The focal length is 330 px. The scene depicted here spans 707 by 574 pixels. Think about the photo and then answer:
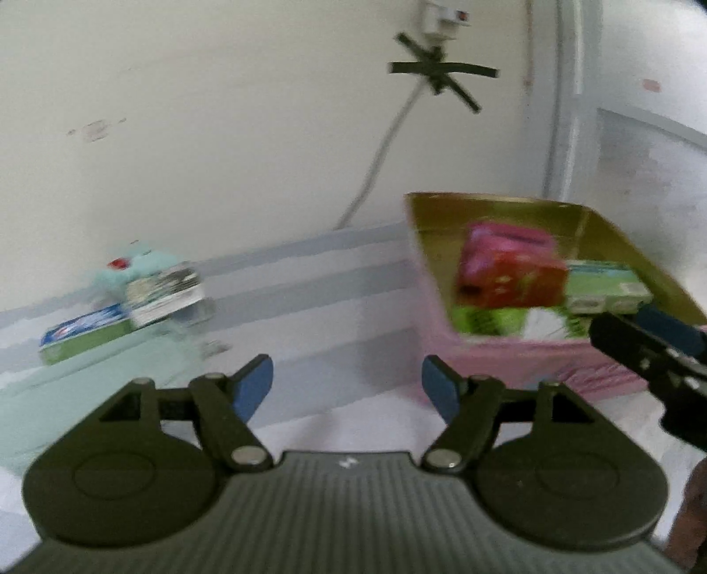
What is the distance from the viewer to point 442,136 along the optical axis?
52.1 cm

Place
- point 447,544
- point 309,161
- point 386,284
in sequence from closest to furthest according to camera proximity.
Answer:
point 447,544
point 386,284
point 309,161

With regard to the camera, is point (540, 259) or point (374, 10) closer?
point (540, 259)

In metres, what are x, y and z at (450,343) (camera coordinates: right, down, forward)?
(0.056, 0.030, 0.175)

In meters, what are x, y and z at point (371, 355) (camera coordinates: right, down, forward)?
(0.017, 0.054, 0.264)

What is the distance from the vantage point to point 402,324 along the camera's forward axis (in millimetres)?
292

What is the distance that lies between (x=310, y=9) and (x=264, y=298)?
42.2 centimetres

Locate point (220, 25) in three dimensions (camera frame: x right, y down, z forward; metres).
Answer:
(-0.177, -0.359, 0.310)

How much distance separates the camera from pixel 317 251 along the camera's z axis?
1.343 ft

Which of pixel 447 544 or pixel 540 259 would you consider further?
pixel 540 259

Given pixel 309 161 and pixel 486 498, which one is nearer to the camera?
pixel 486 498

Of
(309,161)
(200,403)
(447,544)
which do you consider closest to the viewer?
(447,544)

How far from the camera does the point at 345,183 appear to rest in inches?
19.29

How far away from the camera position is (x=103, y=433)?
5.6cm

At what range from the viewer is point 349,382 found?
24.0 cm

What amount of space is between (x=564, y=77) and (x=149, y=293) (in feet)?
2.48

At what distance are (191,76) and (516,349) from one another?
1.536 ft

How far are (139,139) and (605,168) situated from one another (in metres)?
0.75

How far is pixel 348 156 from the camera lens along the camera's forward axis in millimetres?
472

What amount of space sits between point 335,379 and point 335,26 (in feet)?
1.58

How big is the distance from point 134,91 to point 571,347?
52.8 cm

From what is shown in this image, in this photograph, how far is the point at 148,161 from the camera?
35.1 cm

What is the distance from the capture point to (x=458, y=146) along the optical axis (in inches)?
21.35
